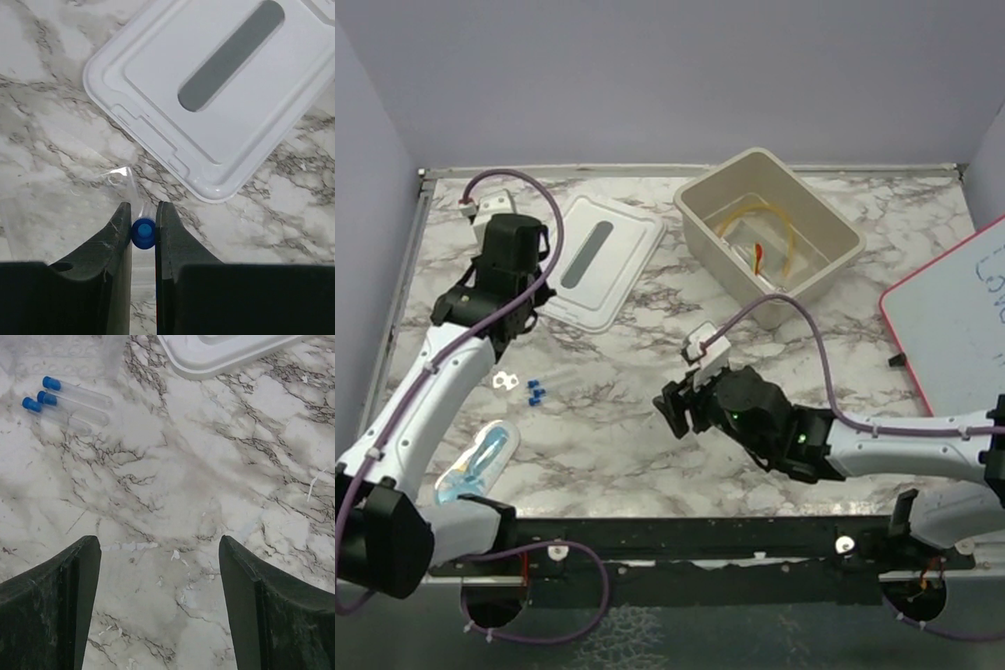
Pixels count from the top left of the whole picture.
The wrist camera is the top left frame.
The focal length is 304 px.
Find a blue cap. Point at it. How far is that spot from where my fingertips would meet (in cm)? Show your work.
Where the fingertips would meet: pixel (148, 209), depth ~ 14.9 cm
Blue cap: pixel (144, 232), depth ~ 12.4 cm
Ahead = object depth - fingertip depth = 12.4 - 14.9 = -2.5 cm
Right of the fingertips ~ -0.1 cm
Down from the fingertips ~ 0.7 cm
Straight-line distance = sqrt(ahead**2 + right**2 + down**2) = sqrt((-2.5)**2 + (-0.1)**2 + 0.7**2) = 2.6 cm
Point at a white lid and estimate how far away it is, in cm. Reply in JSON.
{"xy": [220, 91], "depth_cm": 33.8}
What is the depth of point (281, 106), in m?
0.35
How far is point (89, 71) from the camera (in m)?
0.32
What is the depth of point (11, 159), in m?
0.32
